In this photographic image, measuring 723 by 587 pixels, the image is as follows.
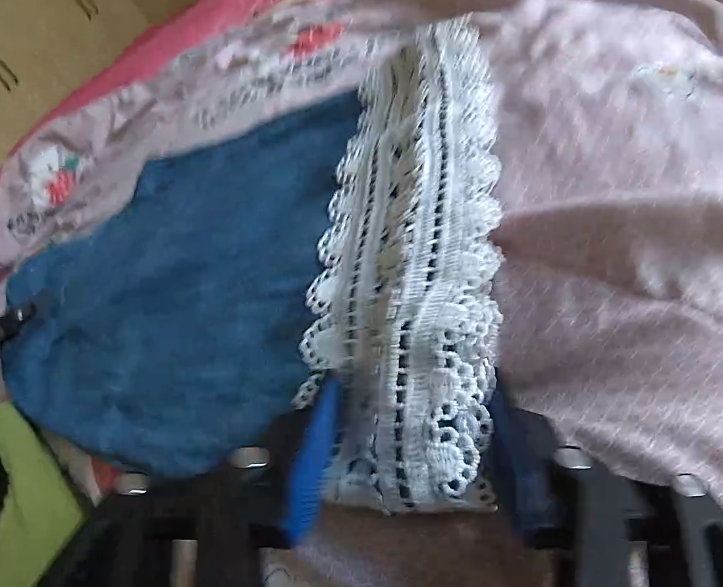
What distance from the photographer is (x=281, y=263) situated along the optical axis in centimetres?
17.2

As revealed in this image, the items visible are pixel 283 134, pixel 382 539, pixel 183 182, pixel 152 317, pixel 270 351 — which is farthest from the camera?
pixel 183 182

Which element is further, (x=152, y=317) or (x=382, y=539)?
(x=152, y=317)

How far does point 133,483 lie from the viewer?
0.226ft

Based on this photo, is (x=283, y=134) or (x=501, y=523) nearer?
(x=501, y=523)

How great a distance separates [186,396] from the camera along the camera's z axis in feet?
0.534

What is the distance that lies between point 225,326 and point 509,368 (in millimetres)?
121

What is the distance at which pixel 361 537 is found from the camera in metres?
0.106

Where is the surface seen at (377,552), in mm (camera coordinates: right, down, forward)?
(3, 76, 101)

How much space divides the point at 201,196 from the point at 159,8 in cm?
296.3

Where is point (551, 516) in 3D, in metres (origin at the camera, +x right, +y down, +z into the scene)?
(0.033, 0.041, 0.060)

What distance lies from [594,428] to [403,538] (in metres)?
0.060

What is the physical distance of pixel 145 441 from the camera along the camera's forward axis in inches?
6.42

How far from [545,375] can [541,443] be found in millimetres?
25

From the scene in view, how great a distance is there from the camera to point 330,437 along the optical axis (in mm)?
99

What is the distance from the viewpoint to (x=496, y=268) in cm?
11.5

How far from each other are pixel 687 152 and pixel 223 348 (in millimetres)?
198

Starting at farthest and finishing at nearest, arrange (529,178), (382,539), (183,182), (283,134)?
(183,182), (283,134), (529,178), (382,539)

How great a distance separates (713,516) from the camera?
0.045 m

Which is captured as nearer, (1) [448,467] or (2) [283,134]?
(1) [448,467]

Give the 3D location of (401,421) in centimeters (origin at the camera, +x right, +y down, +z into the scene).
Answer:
(1.0, 3.3, 10.0)

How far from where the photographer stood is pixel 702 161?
9.9 cm

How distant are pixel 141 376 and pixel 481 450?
0.170 metres
